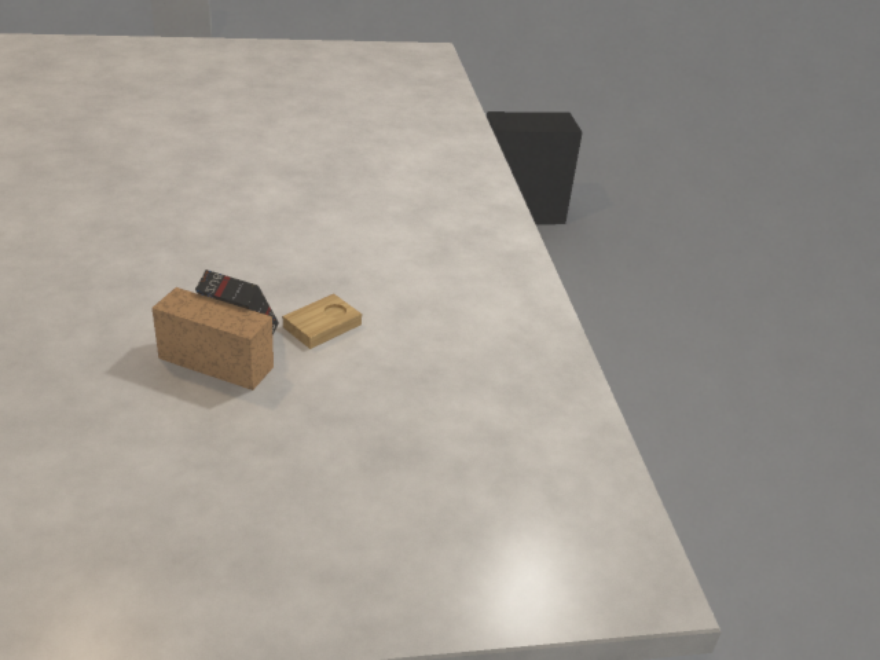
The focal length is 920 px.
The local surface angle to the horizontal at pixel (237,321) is 0 deg.
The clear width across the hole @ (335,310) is 2.2 cm.
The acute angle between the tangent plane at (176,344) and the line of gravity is 0 deg.
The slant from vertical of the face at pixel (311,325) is 90 deg.
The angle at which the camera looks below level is 37 deg.
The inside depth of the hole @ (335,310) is 0.4 cm.
